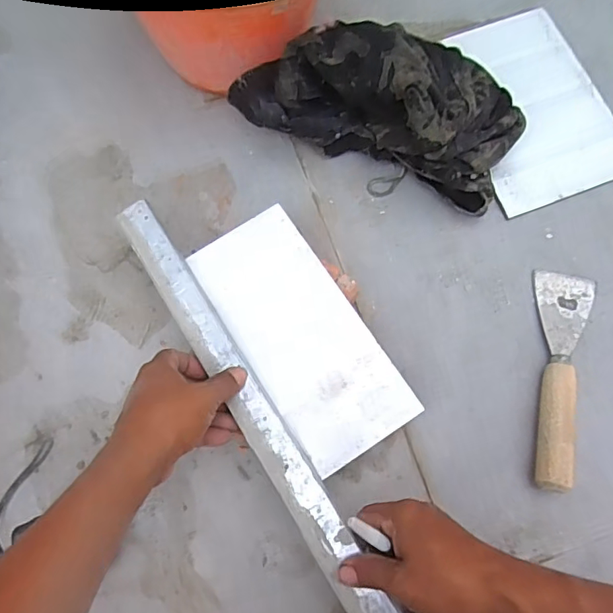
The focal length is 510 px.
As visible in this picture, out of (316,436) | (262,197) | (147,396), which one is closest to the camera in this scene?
(147,396)

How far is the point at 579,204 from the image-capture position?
1.886 ft

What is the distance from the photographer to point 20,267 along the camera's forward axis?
1.849 feet

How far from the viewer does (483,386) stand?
51.8cm

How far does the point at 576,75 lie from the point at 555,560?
0.545 metres

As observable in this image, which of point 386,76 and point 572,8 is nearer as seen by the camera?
point 386,76

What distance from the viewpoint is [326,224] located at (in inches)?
22.62

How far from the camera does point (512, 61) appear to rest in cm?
61.5

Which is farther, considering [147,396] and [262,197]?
[262,197]

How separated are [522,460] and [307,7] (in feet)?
1.671

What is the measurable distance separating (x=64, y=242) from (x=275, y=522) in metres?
0.380

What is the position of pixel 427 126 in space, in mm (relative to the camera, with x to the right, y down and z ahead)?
(115, -172, 484)

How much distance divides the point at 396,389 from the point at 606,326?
25.2cm

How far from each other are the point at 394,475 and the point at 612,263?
0.336m

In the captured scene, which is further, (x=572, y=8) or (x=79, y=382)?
(x=572, y=8)

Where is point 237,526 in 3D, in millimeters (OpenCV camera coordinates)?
(-67, 213, 488)

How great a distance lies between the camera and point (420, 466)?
50.3cm

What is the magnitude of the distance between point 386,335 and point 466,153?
200mm

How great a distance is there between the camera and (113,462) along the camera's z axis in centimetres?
32.2

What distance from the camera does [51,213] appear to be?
0.578 meters

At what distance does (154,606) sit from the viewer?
470mm

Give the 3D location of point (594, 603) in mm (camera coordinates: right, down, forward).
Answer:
(170, 176, 299)

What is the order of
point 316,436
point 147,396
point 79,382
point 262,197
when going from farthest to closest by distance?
point 262,197
point 79,382
point 316,436
point 147,396
